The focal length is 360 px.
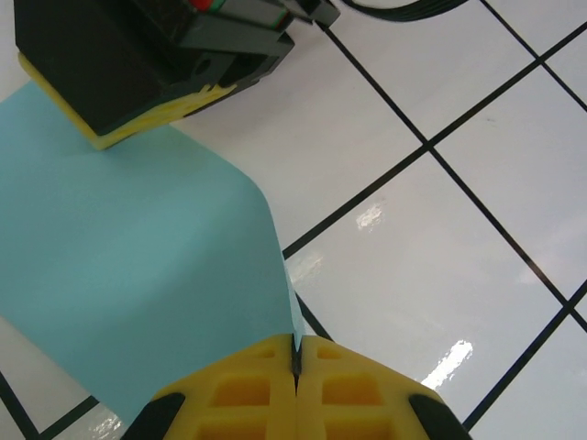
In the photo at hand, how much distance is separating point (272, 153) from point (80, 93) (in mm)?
80

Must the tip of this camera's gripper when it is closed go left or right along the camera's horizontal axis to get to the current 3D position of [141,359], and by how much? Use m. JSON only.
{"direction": "left", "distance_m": 0.057}

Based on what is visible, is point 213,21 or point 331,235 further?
point 331,235

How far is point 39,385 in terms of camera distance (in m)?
0.126

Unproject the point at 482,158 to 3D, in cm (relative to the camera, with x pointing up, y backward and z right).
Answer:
(3.3, -18.4, 9.8)

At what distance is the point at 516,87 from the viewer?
202mm

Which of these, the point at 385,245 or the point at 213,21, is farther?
the point at 385,245

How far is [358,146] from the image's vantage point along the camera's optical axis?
17.4 centimetres

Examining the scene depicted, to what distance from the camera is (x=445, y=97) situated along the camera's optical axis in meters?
0.191

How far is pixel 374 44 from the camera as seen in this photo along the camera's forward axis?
19.3cm

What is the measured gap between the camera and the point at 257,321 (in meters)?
0.146

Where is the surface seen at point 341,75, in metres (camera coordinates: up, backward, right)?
(0.075, -0.184, 0.025)

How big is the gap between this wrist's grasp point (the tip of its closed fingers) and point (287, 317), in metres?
0.056

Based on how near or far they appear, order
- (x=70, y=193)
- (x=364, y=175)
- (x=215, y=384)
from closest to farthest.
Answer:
(x=215, y=384), (x=70, y=193), (x=364, y=175)

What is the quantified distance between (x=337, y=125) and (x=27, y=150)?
0.134 metres

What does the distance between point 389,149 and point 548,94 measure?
109mm

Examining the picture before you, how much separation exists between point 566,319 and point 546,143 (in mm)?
92

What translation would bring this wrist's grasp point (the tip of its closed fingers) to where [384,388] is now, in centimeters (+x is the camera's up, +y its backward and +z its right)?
(0.4, 2.8, 1.5)

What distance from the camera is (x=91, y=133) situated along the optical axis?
0.384ft

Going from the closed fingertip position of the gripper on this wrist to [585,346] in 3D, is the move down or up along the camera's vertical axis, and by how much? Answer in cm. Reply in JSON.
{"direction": "down", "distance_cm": 2.3}

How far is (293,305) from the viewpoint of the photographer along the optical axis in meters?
0.149

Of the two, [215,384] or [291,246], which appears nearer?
[215,384]

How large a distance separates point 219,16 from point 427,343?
142mm

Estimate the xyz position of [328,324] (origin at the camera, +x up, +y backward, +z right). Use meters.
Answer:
(-0.042, -0.149, 0.015)

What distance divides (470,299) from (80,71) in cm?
17.2

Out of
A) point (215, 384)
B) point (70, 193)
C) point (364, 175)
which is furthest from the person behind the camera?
point (364, 175)

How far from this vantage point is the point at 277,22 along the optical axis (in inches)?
4.20
